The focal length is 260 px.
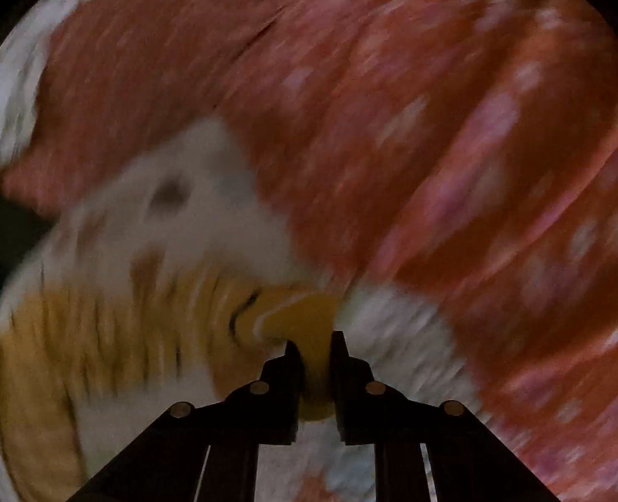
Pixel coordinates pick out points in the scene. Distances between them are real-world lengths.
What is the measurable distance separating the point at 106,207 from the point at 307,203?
40.7cm

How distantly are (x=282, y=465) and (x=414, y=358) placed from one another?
13.7 centimetres

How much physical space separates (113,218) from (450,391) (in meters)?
0.513

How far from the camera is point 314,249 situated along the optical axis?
0.788 feet

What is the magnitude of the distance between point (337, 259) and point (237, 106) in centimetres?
27.1

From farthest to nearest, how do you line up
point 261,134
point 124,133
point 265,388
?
1. point 124,133
2. point 261,134
3. point 265,388

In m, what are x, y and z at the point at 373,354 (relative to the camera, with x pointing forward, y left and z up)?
(0.186, -0.050, -0.081)

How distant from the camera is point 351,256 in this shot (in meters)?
0.217

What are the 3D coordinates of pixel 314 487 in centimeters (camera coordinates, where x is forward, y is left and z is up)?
(13.5, -0.3, -18.0)

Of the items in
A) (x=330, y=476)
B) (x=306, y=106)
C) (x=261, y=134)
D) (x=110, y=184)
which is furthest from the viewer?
(x=110, y=184)

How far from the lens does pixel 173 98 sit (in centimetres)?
35.1

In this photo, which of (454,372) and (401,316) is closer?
(454,372)

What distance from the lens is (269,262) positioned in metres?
0.259

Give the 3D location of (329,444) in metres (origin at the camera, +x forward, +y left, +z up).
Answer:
(0.155, -0.015, -0.147)

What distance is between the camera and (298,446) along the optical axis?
158 millimetres

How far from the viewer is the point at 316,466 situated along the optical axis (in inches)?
5.75

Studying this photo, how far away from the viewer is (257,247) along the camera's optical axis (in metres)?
0.272

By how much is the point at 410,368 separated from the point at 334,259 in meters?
0.114

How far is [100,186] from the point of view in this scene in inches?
15.29

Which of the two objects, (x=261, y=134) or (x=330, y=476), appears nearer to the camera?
(x=330, y=476)

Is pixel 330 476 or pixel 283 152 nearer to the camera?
pixel 330 476

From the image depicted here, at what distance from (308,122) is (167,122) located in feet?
1.015

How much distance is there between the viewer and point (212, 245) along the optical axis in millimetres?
284
